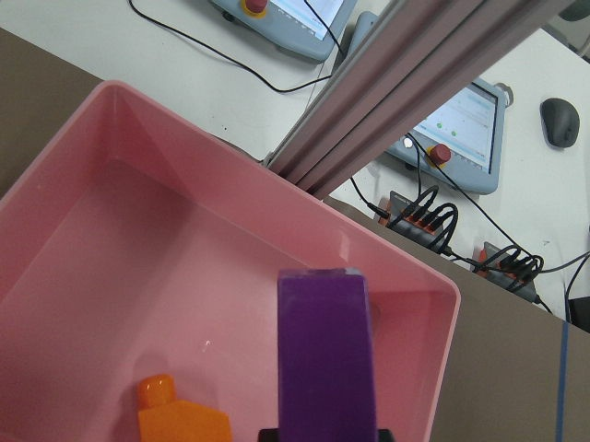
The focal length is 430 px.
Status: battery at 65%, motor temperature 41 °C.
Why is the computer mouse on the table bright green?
It isn't green; it's dark grey or black.

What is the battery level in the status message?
65%

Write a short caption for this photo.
A purple block above a pink bin

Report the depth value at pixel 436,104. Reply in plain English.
10.5 inches or so.

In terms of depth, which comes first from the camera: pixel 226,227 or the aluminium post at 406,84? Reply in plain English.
The aluminium post at 406,84, by the look of it.

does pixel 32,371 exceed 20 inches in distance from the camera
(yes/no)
No.

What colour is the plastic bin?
Pink

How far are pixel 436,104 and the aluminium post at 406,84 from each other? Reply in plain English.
Straight line: 0.9 inches.

